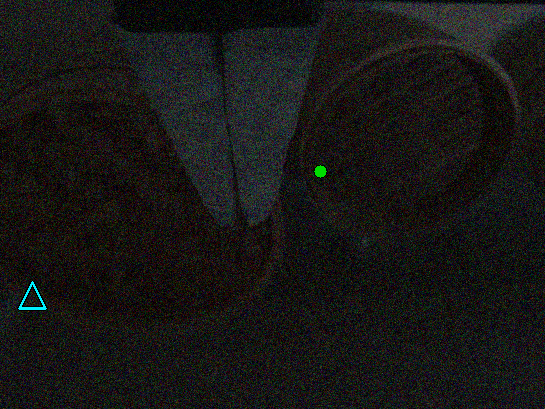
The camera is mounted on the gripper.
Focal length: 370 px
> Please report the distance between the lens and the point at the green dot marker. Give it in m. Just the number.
0.424
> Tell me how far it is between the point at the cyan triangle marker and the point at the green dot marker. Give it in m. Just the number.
0.328
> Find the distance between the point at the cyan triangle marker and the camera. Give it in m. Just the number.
0.360
